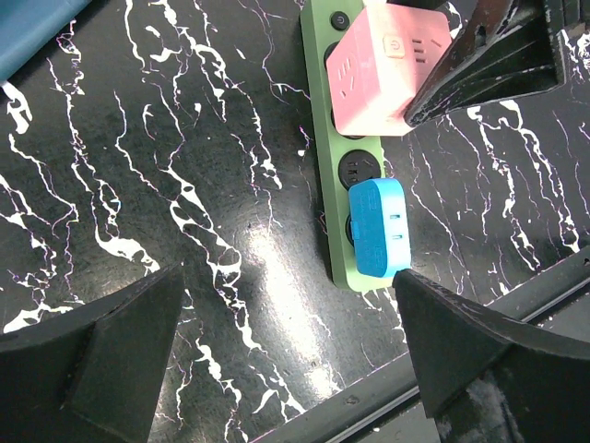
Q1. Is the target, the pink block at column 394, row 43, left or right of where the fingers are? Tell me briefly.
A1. Going by the photo, right.

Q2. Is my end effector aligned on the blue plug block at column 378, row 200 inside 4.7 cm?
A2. no

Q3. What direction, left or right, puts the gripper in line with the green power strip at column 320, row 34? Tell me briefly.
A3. Hmm, right.

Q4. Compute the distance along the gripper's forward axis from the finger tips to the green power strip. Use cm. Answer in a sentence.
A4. The green power strip is 21.9 cm ahead.

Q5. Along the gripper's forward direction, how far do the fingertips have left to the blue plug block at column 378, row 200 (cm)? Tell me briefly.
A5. Looks like 7.6 cm.

